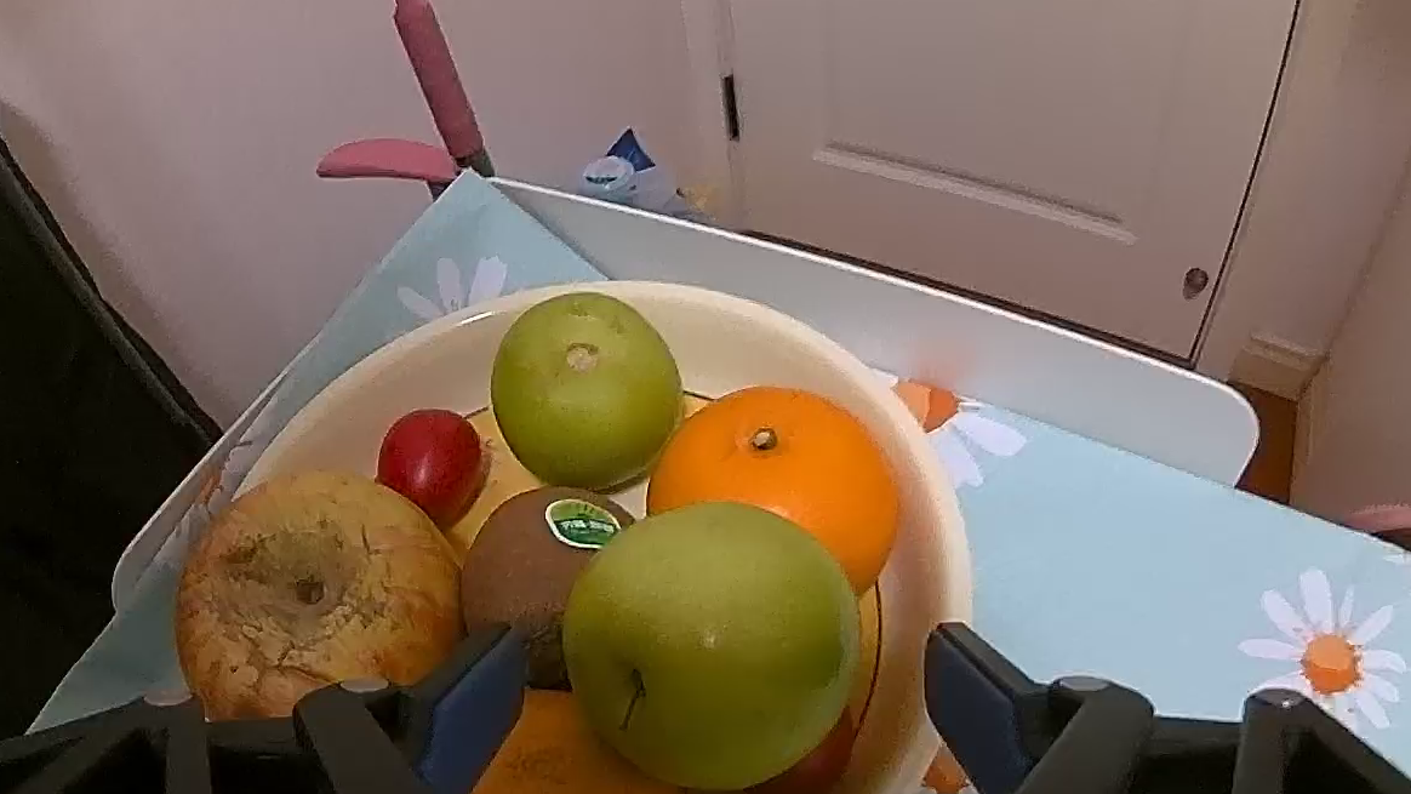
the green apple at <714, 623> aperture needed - 5.2 centimeters
